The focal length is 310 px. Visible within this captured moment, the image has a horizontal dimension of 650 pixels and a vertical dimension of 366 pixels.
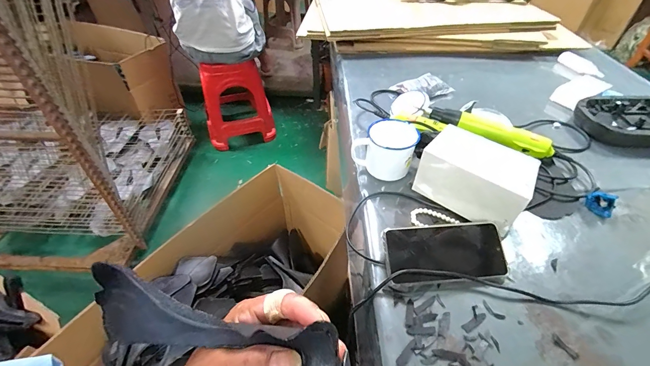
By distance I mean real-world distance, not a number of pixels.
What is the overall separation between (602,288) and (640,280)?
0.219ft

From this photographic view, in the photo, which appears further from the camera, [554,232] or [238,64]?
[238,64]

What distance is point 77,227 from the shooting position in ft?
4.329

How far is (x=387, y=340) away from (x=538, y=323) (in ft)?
0.633

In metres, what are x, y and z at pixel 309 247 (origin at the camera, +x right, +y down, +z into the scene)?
(-0.062, 0.249, 1.215)

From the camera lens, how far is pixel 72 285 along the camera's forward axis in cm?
131.4

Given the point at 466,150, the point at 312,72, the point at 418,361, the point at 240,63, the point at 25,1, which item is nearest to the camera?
the point at 418,361

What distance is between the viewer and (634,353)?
1.205 feet

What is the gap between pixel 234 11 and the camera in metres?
1.445

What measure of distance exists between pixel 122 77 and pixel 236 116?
736 mm

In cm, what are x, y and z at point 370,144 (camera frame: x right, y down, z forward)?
(8.0, -6.8, 54.9)

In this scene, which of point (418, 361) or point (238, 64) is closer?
point (418, 361)

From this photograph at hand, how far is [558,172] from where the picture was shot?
1.905ft

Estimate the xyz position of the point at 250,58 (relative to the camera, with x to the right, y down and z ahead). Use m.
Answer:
(-0.387, -0.648, 1.620)

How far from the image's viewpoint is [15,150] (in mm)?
1155

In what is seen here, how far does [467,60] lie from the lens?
3.086ft

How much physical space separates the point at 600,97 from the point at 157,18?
6.871 feet

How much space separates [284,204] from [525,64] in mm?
883

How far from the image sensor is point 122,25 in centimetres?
209.9

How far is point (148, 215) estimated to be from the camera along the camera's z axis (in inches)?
55.86

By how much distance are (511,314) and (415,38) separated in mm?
811

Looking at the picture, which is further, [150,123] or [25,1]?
[150,123]

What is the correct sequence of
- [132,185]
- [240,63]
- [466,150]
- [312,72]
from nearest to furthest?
[466,150], [132,185], [240,63], [312,72]
